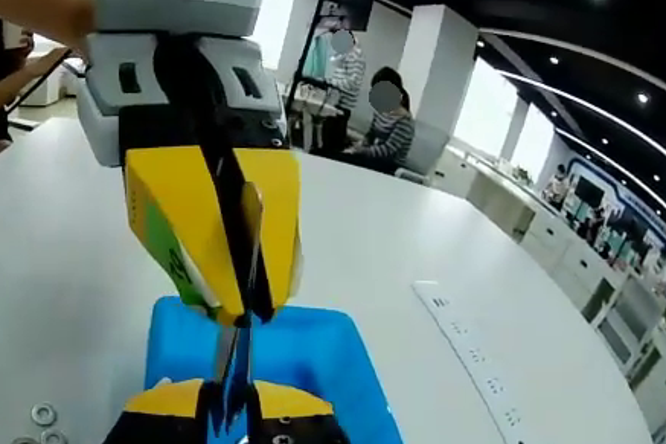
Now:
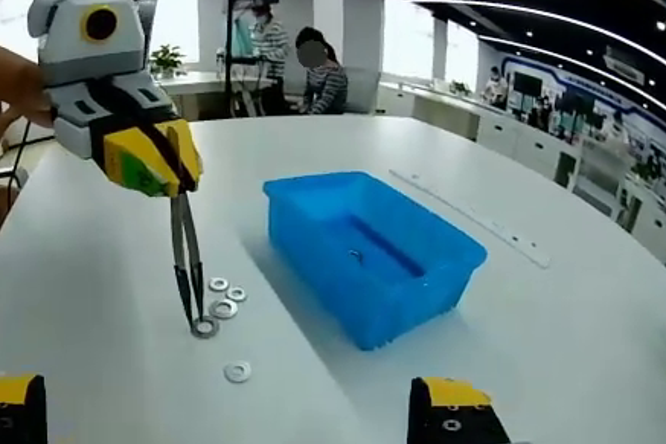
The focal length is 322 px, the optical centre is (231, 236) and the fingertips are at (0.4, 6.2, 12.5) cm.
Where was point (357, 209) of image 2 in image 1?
[323, 362]
